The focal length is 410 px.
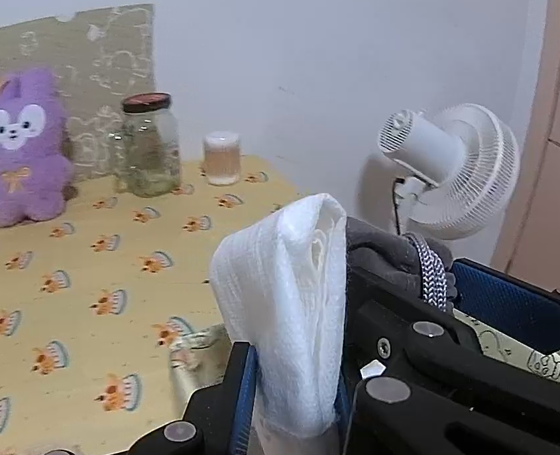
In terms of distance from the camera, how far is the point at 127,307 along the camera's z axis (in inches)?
14.73

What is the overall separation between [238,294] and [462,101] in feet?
3.376

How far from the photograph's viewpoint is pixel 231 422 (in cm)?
7.3

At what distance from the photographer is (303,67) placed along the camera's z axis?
0.725 m

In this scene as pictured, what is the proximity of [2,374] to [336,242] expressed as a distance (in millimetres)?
345

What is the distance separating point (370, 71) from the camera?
0.790 m

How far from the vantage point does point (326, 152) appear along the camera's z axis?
2.747ft

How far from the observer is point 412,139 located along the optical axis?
68.6 cm

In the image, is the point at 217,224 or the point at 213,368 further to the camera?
the point at 217,224

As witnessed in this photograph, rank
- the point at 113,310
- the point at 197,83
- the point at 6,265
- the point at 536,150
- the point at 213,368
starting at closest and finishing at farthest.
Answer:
the point at 213,368, the point at 113,310, the point at 6,265, the point at 197,83, the point at 536,150

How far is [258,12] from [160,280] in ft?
1.610

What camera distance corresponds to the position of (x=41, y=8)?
0.476 metres

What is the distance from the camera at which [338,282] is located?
93 mm

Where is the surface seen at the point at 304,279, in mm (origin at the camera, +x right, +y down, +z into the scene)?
(5, 11, 89)

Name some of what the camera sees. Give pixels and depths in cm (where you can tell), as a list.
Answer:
- folded white cloth (284, 289): 8.8 cm
- glass jar (150, 150)
- small cup (223, 158): 60.2 cm
- yellow patterned cloth (32, 316): 35.2 cm

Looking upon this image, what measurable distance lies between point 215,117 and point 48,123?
29.6 centimetres

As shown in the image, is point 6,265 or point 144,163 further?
point 144,163

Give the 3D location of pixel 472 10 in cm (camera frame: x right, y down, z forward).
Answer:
(46.8, -53.9, 82.2)
